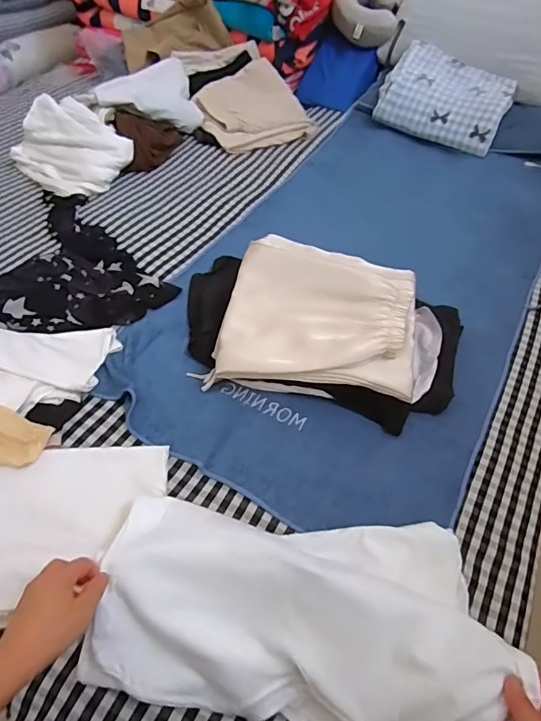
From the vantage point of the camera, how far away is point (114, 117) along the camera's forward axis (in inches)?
51.18

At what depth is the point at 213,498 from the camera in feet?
2.23

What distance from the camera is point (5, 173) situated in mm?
1328

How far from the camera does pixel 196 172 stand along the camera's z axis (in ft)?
4.29

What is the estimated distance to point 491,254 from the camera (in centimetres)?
114.6

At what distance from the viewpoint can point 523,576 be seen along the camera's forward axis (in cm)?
65.4

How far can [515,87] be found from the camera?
1.47 m

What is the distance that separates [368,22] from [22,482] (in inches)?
65.86

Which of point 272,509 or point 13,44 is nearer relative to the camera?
point 272,509

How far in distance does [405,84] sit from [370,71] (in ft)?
0.75

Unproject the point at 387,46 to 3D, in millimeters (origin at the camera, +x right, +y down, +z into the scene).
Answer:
(395, -1063, 1604)

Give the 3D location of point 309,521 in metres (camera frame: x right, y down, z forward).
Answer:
(0.053, 0.223, 0.655)

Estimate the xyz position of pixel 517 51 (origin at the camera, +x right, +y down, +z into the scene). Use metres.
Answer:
(0.756, -0.950, 1.455)

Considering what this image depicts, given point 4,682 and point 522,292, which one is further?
point 522,292

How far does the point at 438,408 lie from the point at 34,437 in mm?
625

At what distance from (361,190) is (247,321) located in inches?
26.96

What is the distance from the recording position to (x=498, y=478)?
2.414ft

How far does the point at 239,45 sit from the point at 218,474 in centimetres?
144.7

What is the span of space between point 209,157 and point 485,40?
972 millimetres

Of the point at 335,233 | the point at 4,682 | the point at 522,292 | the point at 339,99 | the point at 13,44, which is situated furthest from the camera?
the point at 13,44

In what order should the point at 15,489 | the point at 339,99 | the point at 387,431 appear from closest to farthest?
the point at 15,489, the point at 387,431, the point at 339,99

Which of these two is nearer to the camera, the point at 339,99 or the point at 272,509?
the point at 272,509

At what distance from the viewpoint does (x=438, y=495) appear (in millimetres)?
695
